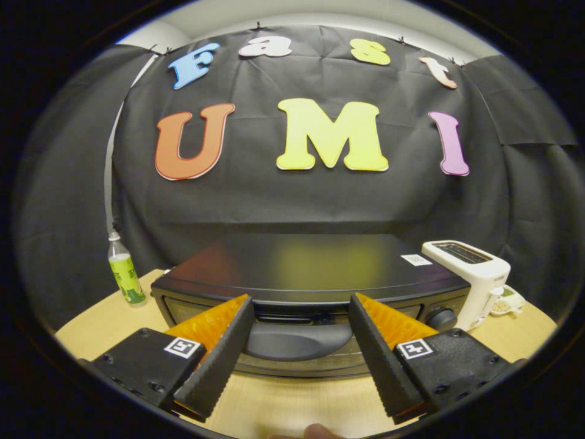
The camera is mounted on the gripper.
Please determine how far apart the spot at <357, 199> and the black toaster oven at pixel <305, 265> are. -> 0.395 meters
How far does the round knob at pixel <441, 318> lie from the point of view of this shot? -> 0.113 meters
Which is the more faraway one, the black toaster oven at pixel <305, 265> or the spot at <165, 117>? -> The spot at <165, 117>
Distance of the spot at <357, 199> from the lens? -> 0.542 meters
